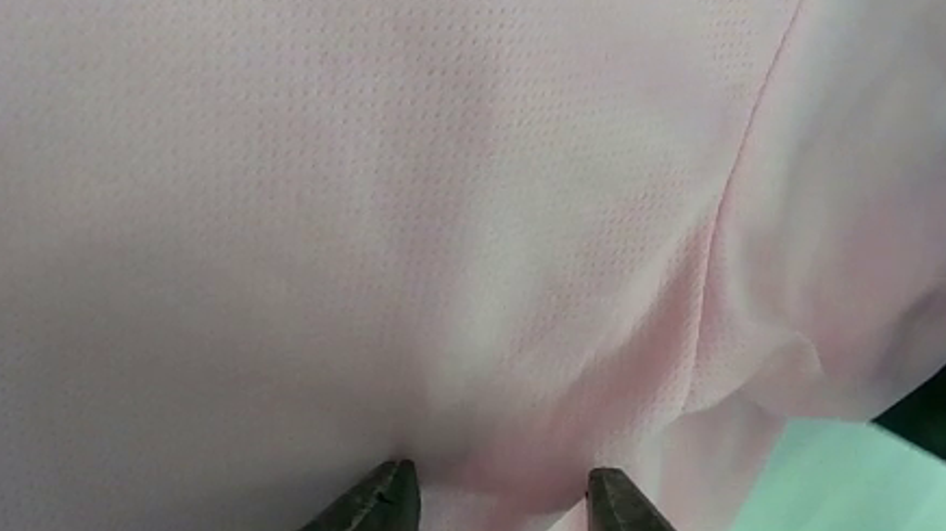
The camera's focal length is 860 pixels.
The pink cloth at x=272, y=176 is positioned to the gripper's left.
The pink cloth is at a depth of 4 inches.
